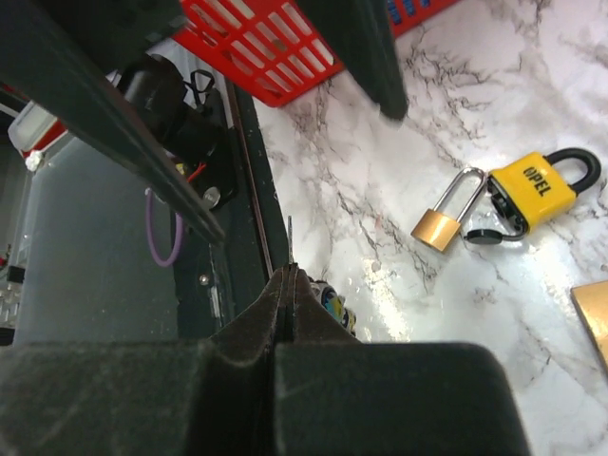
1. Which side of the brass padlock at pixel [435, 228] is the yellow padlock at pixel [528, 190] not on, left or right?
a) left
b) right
a
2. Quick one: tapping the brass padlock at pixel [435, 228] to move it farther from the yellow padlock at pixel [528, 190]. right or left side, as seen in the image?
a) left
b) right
b
